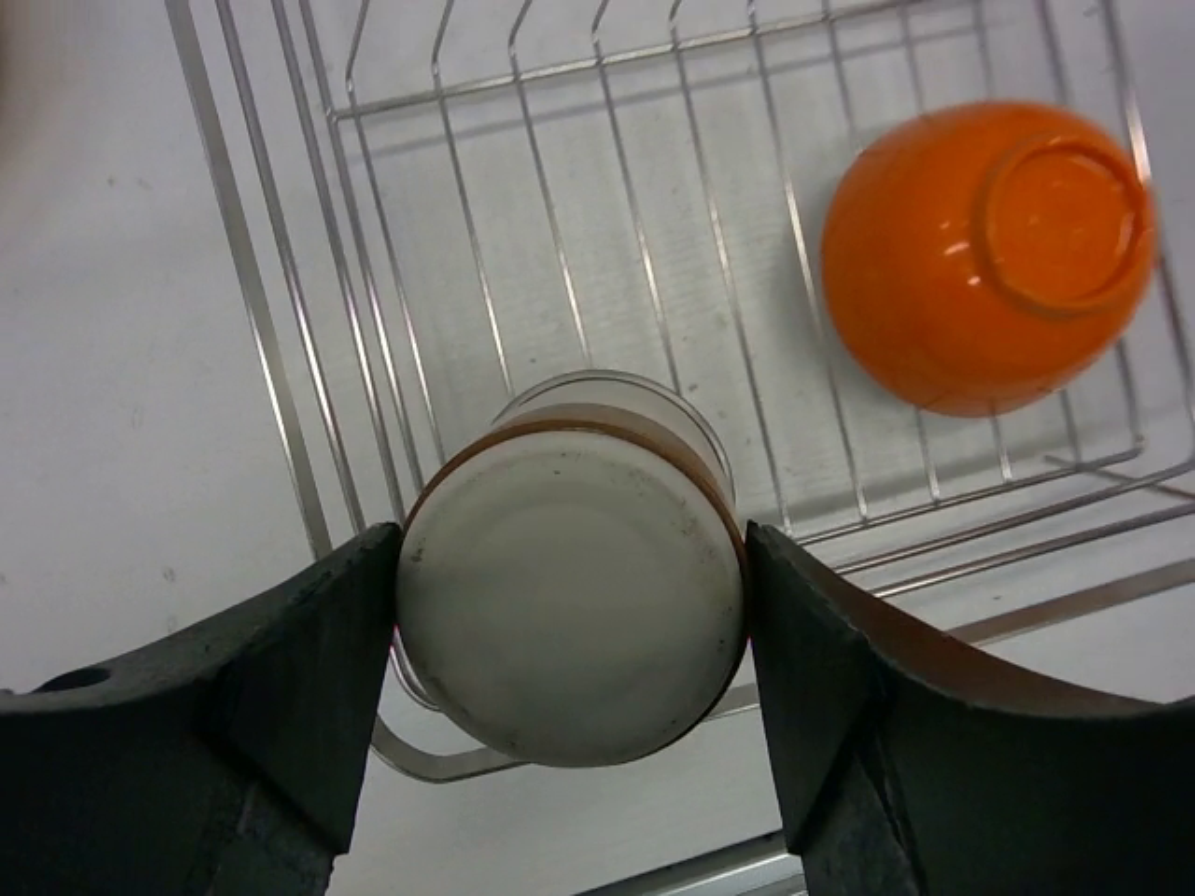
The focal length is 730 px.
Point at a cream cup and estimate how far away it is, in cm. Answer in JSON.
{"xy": [570, 581], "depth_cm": 12.7}
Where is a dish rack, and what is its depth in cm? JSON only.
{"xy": [282, 430], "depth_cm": 28.1}
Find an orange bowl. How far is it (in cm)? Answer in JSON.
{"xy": [990, 252], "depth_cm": 22.2}
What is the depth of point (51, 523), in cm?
27.4
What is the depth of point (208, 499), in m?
0.28
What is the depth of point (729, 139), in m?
0.29
